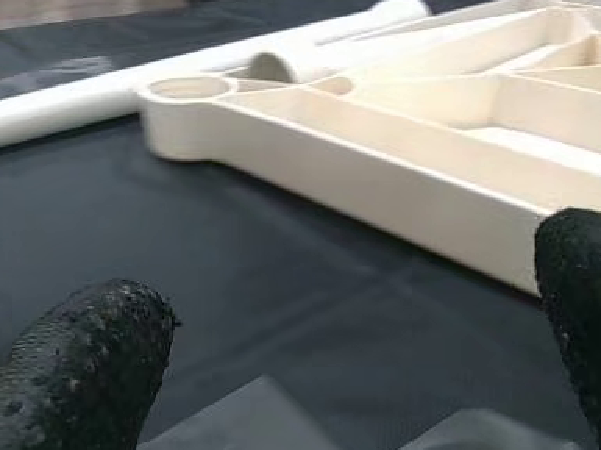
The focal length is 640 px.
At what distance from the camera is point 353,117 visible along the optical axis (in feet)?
1.106

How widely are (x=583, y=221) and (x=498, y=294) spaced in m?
0.176

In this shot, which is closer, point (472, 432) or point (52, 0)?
point (472, 432)

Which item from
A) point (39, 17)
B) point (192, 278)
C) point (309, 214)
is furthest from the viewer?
point (39, 17)

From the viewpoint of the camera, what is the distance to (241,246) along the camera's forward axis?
293 millimetres

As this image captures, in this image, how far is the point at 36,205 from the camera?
1.077 feet

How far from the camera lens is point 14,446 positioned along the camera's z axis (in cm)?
6.1

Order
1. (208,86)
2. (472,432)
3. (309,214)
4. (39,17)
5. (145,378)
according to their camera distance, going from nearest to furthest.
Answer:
(145,378) < (472,432) < (309,214) < (208,86) < (39,17)

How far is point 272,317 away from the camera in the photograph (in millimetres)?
247

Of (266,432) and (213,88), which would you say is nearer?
(266,432)

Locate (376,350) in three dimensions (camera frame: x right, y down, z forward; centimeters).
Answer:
(2.8, 4.6, 22.9)

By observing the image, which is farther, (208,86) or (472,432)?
(208,86)

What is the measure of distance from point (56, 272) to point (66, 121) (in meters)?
0.158

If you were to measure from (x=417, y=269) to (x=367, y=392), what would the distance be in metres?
0.081

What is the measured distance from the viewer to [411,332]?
0.785ft

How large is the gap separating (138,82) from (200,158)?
9.9 cm

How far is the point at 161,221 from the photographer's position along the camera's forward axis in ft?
1.027

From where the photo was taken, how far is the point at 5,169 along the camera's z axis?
0.365m

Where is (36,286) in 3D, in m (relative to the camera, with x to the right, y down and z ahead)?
(-0.109, 0.026, 0.266)

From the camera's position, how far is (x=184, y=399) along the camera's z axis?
0.682ft

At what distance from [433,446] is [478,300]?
8.2 cm

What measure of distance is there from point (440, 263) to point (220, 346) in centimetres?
10.7

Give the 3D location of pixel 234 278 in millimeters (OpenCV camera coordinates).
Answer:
(-28, 23, 270)
